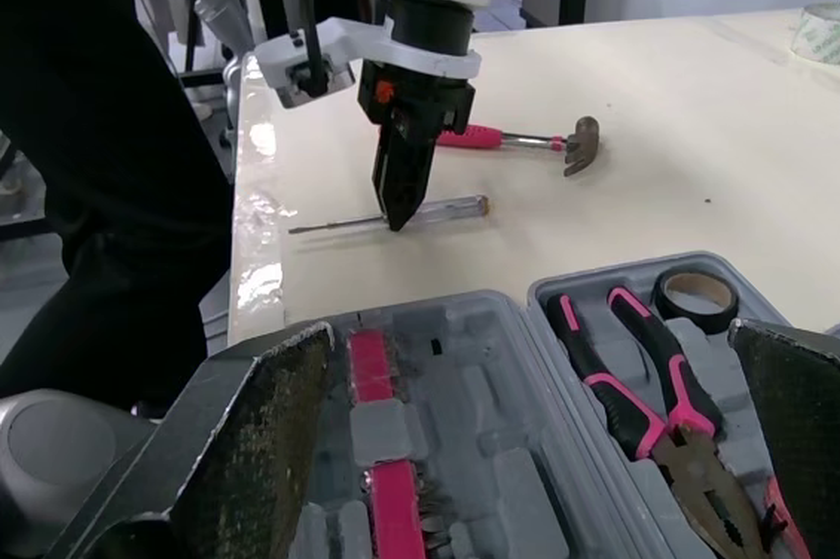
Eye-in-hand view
What does the black tape roll measure across? -> 1.6 inches
how far apart the hammer located at column 580, row 147 and the black tape roll located at column 686, row 281 -> 6.8 inches
Out of the hammer and the black tape roll, which is closer in? -> The black tape roll
